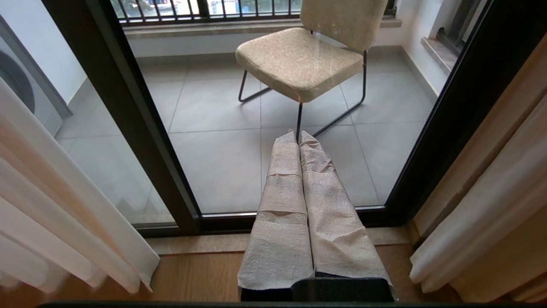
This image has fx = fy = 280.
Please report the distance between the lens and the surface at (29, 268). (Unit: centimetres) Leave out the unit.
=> 92
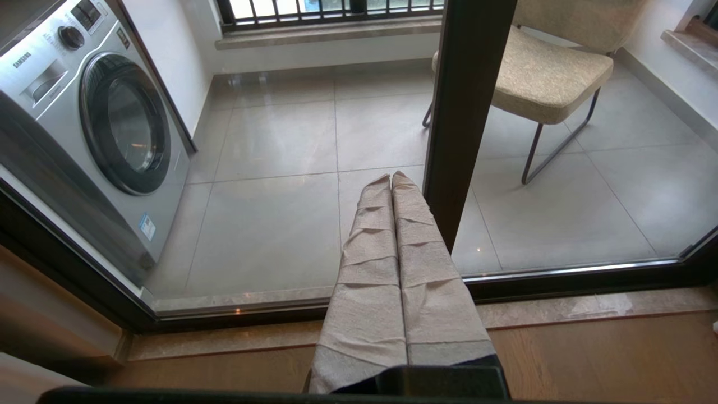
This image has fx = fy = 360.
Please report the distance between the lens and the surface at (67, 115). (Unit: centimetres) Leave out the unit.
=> 88
